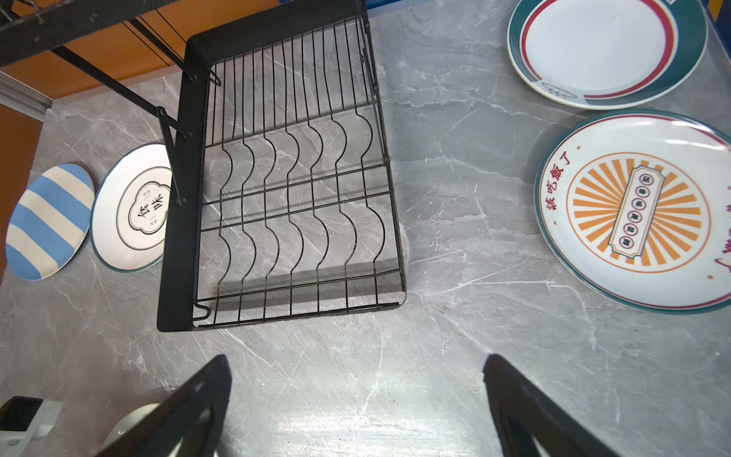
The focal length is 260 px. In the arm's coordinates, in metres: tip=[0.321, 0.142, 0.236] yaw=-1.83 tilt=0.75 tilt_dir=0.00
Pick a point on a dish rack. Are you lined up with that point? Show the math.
Dish rack: at (283, 240)
Going straight down, the gripper lands at: (402, 319)
Offset right in the picture ≈ -0.163 m
Offset up in the picture ≈ 0.096 m
Picture right, in the arm's axes = (cos(yaw), sin(yaw)) = (cos(-1.83), sin(-1.83)) = (-0.256, -0.967)
Picture up, in the arm's axes = (-sin(yaw), cos(yaw)) = (0.967, -0.256)
Move = offset right × picture right + offset up × picture up = -0.163 × (-0.256, -0.967) + 0.096 × (0.967, -0.256) = (0.135, 0.133) m
Goal = tip + move = (0.321, 0.142) + (0.135, 0.133) = (0.456, 0.275) m
Length of the move = √(0.135² + 0.133²) = 0.190 m
Lined up (within 0.02 m)? 0.190 ≥ 0.02, so no
